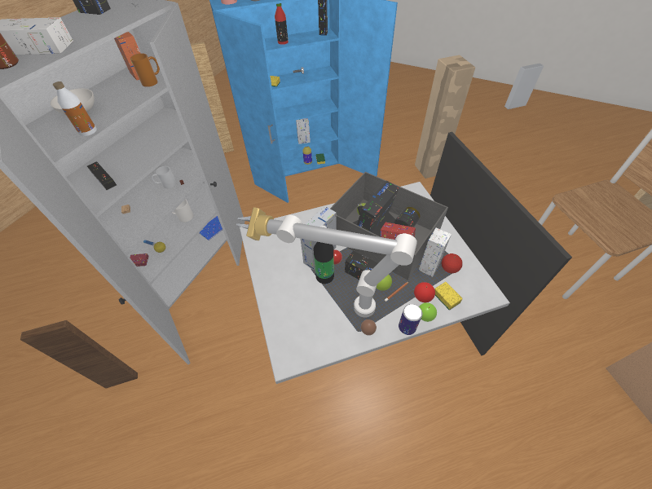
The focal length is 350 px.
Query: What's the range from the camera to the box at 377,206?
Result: Approx. 1.41 meters.
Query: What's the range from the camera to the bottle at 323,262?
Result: Approx. 1.30 meters.
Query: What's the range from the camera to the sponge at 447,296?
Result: Approx. 1.34 meters.
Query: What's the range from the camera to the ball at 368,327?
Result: Approx. 1.25 meters.
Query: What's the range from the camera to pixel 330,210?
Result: Approx. 1.37 meters.
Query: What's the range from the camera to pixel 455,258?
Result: Approx. 1.40 meters.
